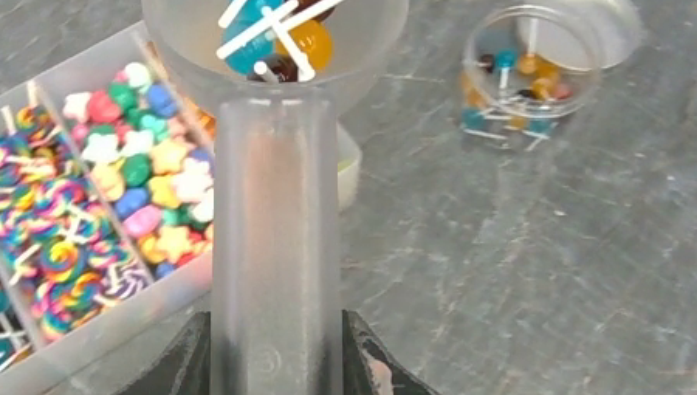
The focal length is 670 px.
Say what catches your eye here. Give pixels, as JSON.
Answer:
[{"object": "clear plastic scoop", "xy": [273, 257]}]

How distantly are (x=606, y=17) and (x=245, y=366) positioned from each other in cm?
48.5

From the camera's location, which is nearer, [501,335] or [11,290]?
[11,290]

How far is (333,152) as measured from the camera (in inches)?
5.25

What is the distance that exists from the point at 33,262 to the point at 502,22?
37.1cm

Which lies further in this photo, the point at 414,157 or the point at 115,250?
the point at 414,157

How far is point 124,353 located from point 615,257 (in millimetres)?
315

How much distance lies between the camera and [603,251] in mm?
440

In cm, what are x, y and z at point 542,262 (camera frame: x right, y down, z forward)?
(12.2, 4.2, 43.5)

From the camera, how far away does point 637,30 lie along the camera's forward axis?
0.52 metres

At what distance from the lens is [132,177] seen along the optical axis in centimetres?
40.8

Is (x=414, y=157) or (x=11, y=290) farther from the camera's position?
(x=414, y=157)

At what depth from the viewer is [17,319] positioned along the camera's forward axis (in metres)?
0.39

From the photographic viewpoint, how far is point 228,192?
0.413 feet

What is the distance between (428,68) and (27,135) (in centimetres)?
28.3

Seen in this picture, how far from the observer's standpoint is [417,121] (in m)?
0.48

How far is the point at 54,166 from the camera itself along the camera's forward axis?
42.2 cm

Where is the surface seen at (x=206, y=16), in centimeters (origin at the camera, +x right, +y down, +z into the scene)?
(-3.3, -4.1, 15.4)
